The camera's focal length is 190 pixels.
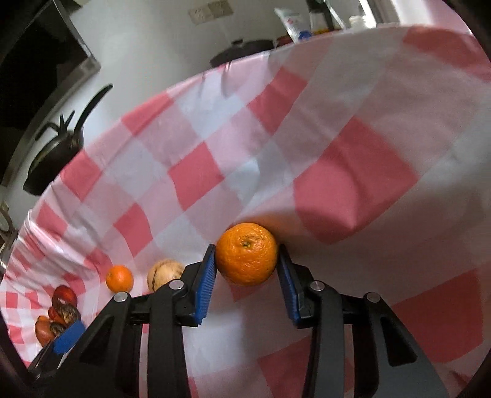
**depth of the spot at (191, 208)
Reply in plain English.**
I'd say 7.5 inches.

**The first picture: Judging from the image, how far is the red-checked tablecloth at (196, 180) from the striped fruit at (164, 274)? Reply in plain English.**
About 3.8 inches, straight-line.

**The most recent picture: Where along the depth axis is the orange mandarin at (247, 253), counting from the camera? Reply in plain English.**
Around 3.8 inches.

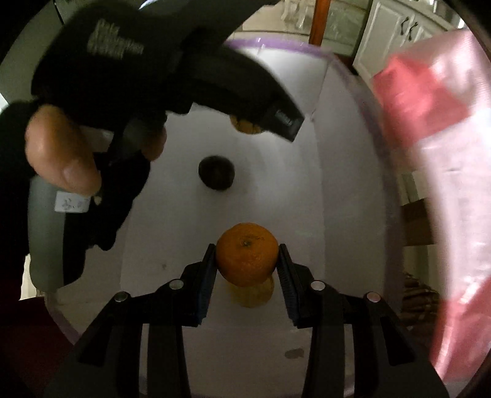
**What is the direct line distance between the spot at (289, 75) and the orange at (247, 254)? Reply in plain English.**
That's roughly 8.6 inches.

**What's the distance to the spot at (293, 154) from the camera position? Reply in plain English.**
I'd estimate 9.0 inches.

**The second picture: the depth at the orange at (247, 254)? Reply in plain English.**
Roughly 4.0 inches from the viewpoint.

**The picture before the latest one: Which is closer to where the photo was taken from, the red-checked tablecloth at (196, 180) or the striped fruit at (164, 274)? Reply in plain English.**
The striped fruit is the nearer one.

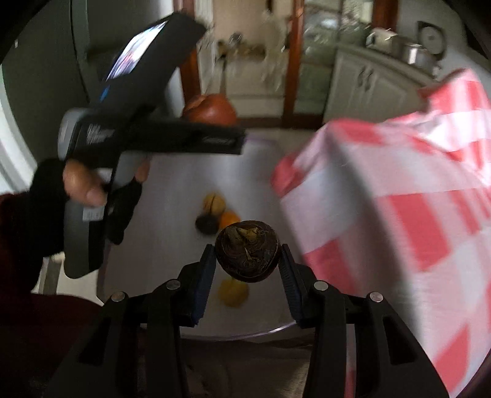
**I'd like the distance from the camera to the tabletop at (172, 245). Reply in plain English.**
12.8 inches from the camera.

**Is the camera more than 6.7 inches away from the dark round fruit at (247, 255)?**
no

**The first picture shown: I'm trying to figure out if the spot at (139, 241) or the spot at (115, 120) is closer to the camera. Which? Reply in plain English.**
I'd say the spot at (139, 241).

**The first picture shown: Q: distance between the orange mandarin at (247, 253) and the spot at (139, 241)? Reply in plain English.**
I get 6.8 inches.

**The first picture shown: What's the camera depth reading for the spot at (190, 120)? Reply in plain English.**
Approximately 7.0 inches.

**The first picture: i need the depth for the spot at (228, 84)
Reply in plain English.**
The camera is 6.5 inches from the spot at (228, 84).

